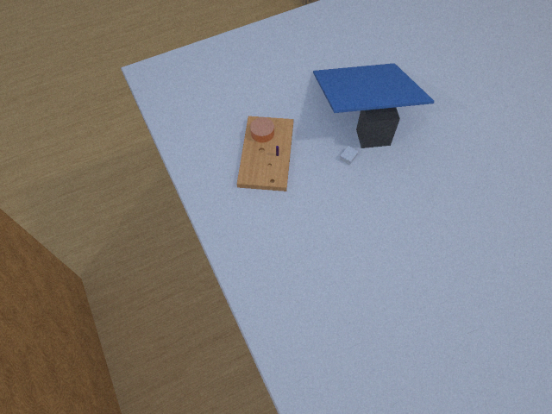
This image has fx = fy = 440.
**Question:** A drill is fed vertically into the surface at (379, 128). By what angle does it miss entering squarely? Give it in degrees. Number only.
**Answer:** 90

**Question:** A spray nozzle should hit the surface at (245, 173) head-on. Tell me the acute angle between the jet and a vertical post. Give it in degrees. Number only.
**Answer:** 0

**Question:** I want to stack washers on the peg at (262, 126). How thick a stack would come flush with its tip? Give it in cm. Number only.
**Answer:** 1.7

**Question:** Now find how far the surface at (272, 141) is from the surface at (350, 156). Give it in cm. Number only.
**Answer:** 12.7

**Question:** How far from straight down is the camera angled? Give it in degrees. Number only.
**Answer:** 29

